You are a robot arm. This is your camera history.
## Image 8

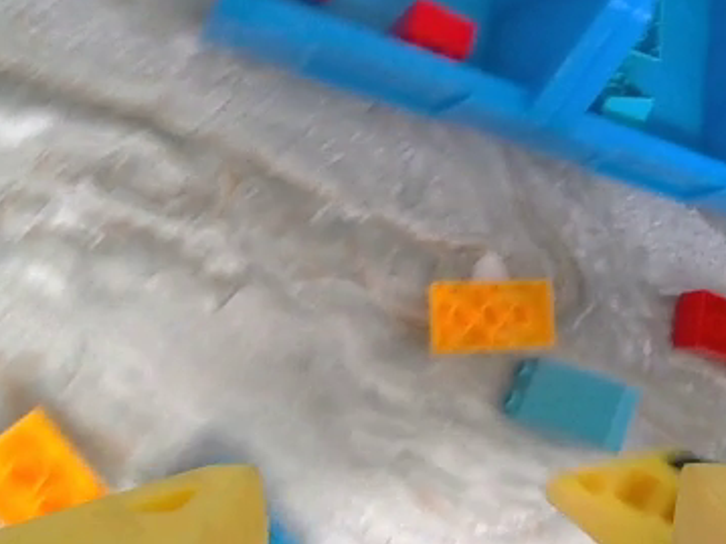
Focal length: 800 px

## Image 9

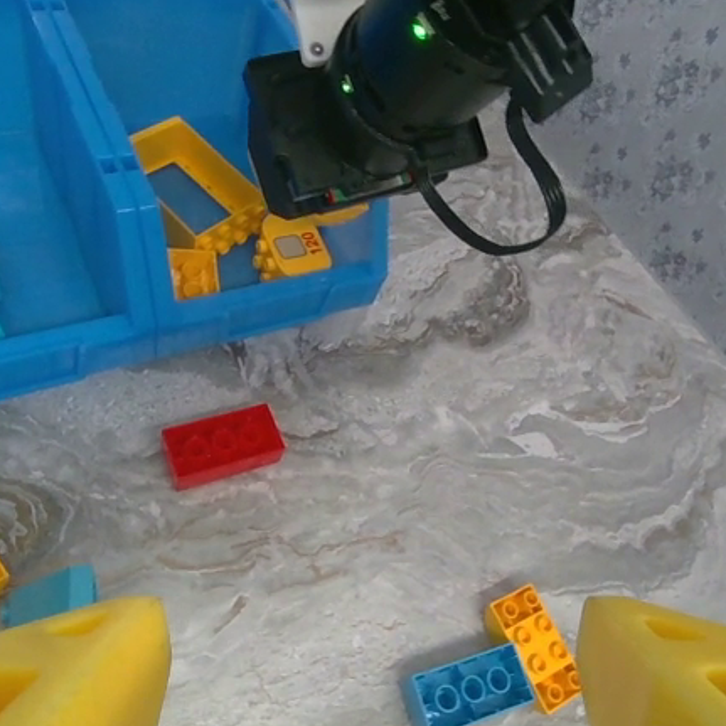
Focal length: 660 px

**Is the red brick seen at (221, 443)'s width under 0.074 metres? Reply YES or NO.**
YES

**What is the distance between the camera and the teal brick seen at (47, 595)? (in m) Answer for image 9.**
0.295 metres

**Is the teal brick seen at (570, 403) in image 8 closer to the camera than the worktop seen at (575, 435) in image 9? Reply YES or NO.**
YES

